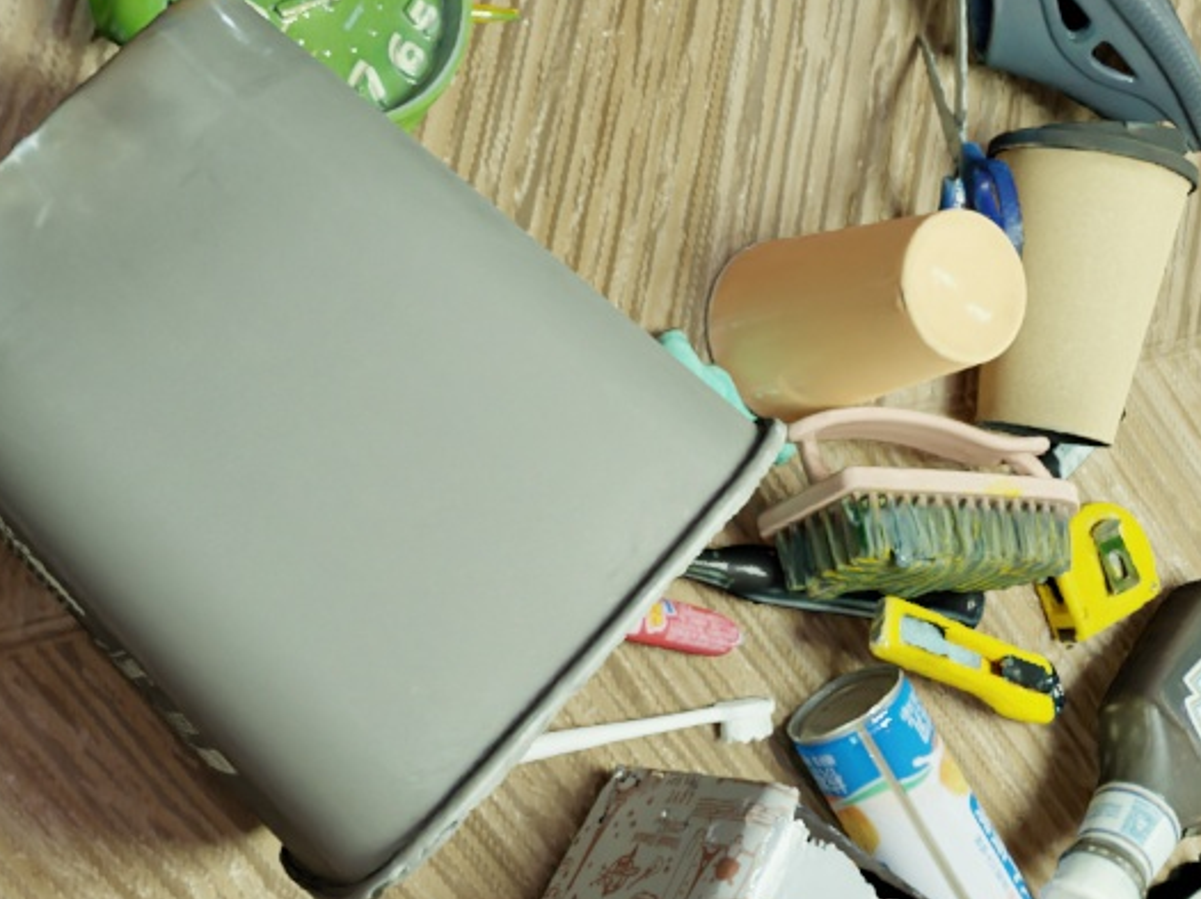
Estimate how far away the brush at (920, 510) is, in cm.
85.7
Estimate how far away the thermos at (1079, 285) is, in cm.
91.5
